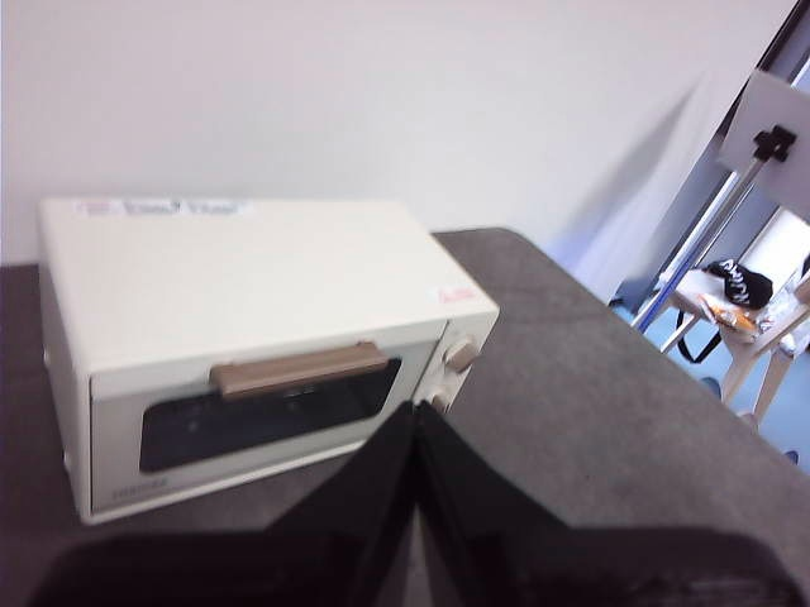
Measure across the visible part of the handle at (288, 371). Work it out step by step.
Physical size ≈ 13.6 cm
Endpoints: (215, 384), (385, 356)
Apparent size = sqrt((385 - 215)^2 + (384 - 356)^2) = 172 px
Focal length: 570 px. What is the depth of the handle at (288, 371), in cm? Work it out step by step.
Distance from the camera = focal length * physical size / apparent size = 570 * 13.6 / 172 = 45.1 cm
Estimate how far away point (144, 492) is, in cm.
47.5
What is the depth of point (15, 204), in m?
0.638
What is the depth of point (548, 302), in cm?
103.2
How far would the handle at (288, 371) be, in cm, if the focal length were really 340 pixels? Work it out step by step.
Distance from the camera = focal length * physical size / apparent size = 340 * 13.6 / 172 = 26.9 cm
